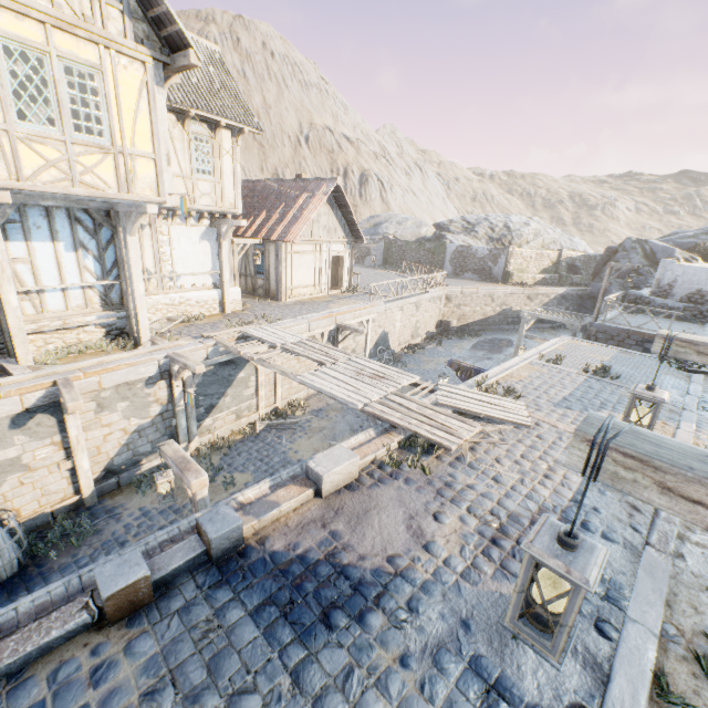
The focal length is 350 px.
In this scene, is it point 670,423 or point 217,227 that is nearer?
point 670,423

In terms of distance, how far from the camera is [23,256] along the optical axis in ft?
28.1

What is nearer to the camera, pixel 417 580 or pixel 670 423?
pixel 417 580

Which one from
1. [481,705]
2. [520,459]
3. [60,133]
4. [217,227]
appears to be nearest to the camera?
[481,705]

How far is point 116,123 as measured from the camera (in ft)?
25.2

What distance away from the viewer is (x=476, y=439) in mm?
6867

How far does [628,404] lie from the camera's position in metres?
3.49

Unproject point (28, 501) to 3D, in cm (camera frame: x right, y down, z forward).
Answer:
(-740, 335, 804)

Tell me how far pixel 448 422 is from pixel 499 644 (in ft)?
12.8

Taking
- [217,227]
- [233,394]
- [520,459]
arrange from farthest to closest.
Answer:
[217,227] → [233,394] → [520,459]

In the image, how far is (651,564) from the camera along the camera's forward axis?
4.39m

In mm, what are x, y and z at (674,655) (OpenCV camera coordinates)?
(3152, 2967, 3484)

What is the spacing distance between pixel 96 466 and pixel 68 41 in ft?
30.2

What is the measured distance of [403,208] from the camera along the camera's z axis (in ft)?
217

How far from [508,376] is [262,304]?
1153 centimetres

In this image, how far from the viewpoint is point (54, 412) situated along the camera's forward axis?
26.4ft

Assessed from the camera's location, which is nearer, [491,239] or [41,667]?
[41,667]

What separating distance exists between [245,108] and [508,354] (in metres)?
19.5

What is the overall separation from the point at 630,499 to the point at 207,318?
13.8 meters

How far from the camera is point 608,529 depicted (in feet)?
16.3

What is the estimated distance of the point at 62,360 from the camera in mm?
9242

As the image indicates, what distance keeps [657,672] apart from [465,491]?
2.60 m

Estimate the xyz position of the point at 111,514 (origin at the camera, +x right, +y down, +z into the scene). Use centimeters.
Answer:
(-594, 394, 866)
